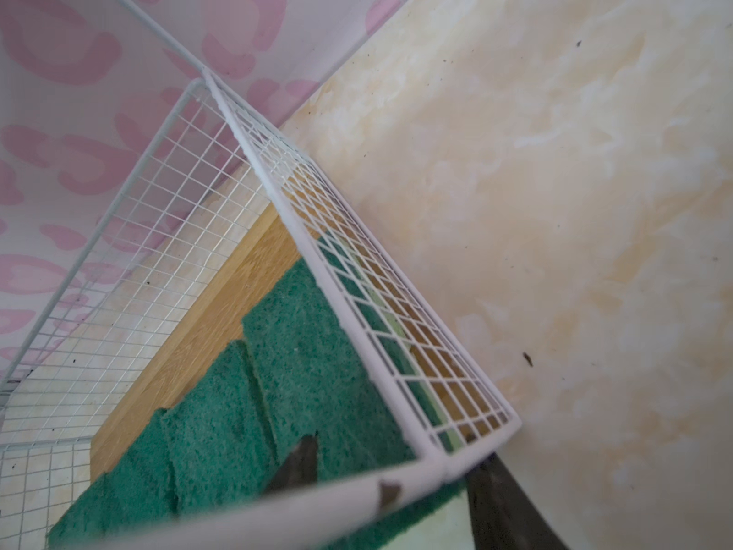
From where the camera stands, is point x=183, y=32 or point x=589, y=510 closer?
[1] point x=183, y=32
[2] point x=589, y=510
[2]

From where the camera stands, is point x=623, y=30 or point x=657, y=385 closer?
[1] point x=657, y=385
[2] point x=623, y=30
[1]

From where the camera stands, is point x=254, y=79 or point x=296, y=361 closer?
[1] point x=254, y=79
[2] point x=296, y=361
[2]

So how far away from us is point x=49, y=61 in this picture?
[1] 9 inches
[2] 16 inches
[1]

